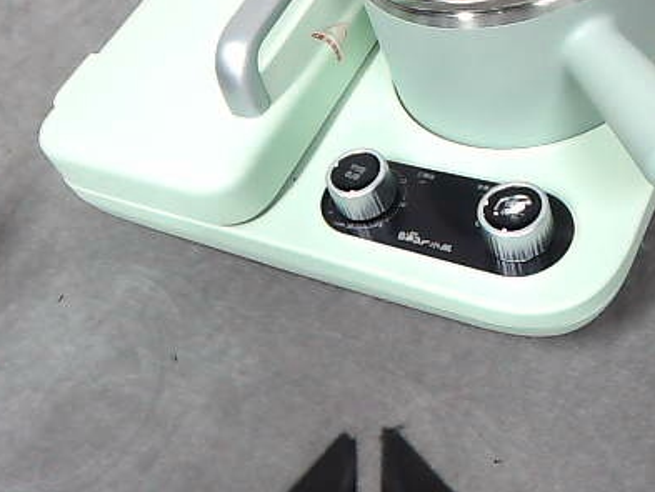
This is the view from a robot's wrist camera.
Which has more distance from the camera: the spot at pixel (227, 169) or the steamer at (517, 65)? -> the spot at pixel (227, 169)
Compute the depth of the spot at pixel (160, 392) in camera coordinates. Measure in meters. -> 0.438 m
Estimate how far from the lens the spot at pixel (60, 419) is. Measure in meters. -> 0.451 m
What depth would a depth sensor at the camera report for the spot at pixel (485, 262)? Measure in meters. -> 0.351 m
Depth estimate for the spot at pixel (475, 466), please. Measure in meters. -> 0.352 m
I want to know how far the spot at pixel (559, 399) is from the camera. Measure in meters. -> 0.357 m
Give me the range from the camera to the spot at pixel (570, 142). Measure in meters. -> 0.375 m
